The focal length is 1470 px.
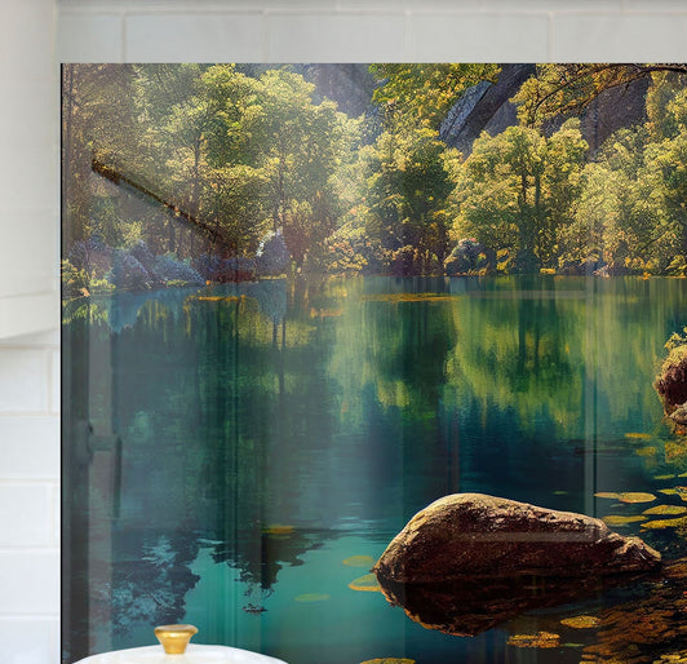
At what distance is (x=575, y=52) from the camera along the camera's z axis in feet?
7.17

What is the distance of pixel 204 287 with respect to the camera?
221 centimetres

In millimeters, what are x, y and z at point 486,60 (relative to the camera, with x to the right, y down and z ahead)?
(211, -399, 2193)

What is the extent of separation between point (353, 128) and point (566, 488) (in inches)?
24.5

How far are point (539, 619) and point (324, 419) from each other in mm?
443

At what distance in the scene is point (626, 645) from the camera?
217cm

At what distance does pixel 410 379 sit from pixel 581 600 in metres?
0.42

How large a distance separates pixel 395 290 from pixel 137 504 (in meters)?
0.51

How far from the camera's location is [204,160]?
2218 mm

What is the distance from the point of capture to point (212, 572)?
220 cm

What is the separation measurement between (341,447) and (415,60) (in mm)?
582

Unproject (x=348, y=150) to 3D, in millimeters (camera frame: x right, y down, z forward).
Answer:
(7, -267, 2200)

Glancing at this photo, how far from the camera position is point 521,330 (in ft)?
7.19

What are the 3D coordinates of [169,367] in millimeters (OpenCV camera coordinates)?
(-260, 54, 2215)

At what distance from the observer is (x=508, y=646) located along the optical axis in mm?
2176

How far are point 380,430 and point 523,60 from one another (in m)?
0.59

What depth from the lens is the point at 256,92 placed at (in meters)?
2.21

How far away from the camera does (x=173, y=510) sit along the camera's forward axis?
2.21 m
